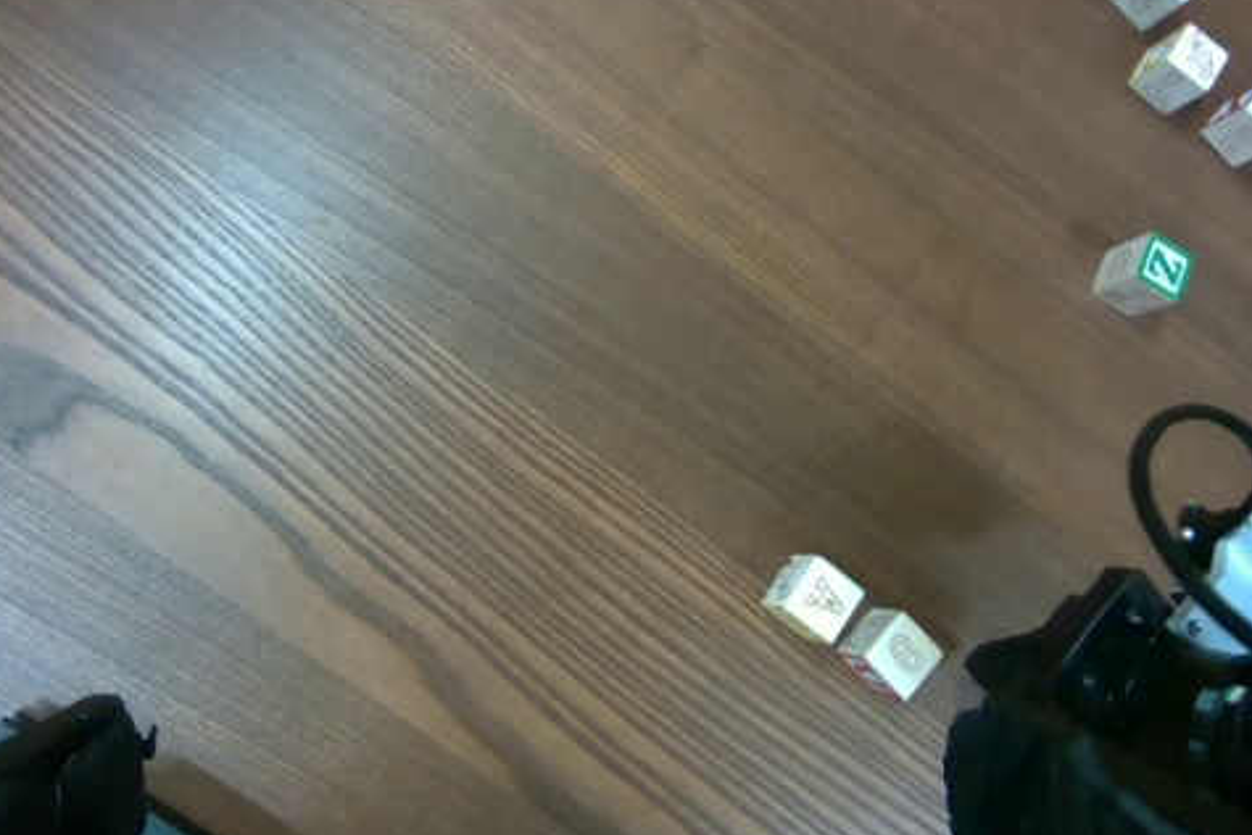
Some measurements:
Measured across, the cream cube at column 886, row 649 comes to 0.039 m.
The z-distance from the camera to the cream cube at column 886, row 649 is 0.396 m.
